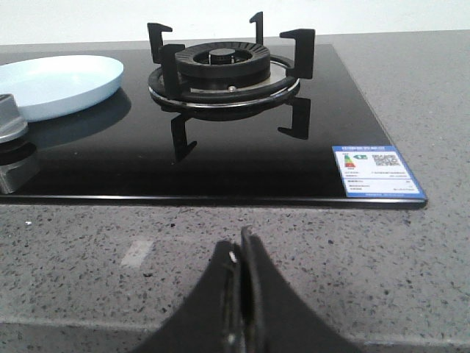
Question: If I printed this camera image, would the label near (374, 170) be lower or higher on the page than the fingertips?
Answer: higher

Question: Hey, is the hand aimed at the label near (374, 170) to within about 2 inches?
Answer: no

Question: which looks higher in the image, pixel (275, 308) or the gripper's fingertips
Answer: the gripper's fingertips

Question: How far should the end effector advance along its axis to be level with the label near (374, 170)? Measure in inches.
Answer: 5.3

